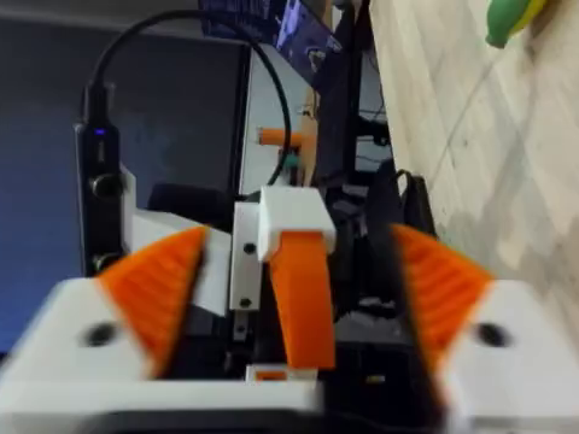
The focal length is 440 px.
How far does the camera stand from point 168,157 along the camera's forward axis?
2.539m

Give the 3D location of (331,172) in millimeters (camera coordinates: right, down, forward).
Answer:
(91, -97, 970)

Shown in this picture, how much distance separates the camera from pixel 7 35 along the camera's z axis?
8.947 ft

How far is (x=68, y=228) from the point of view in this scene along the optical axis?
225.3 cm

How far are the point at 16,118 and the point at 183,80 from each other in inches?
38.51

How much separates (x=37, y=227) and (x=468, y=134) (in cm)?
234.1

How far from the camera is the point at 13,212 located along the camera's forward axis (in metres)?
2.249

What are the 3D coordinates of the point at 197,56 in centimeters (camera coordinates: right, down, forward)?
(-60.3, -105.4, 286.3)

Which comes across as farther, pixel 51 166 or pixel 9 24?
pixel 9 24

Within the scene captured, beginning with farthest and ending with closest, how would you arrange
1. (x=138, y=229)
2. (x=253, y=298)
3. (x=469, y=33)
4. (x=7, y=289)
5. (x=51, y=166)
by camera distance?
(x=51, y=166), (x=7, y=289), (x=469, y=33), (x=138, y=229), (x=253, y=298)

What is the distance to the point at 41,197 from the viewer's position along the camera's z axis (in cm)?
230.4

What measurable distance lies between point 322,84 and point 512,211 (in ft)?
2.534

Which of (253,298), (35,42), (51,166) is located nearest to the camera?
(253,298)

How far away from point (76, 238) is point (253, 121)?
119.2cm

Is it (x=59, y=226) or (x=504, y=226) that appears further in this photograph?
(x=59, y=226)

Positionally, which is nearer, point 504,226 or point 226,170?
point 504,226

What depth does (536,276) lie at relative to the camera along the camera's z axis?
0.291m

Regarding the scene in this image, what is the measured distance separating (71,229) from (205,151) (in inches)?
32.89

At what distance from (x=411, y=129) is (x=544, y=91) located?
238 millimetres

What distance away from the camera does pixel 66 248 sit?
2207 mm

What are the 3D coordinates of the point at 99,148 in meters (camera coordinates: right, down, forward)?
(-0.128, -0.046, 0.296)

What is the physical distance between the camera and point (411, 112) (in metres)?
0.534

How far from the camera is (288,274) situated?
192 millimetres
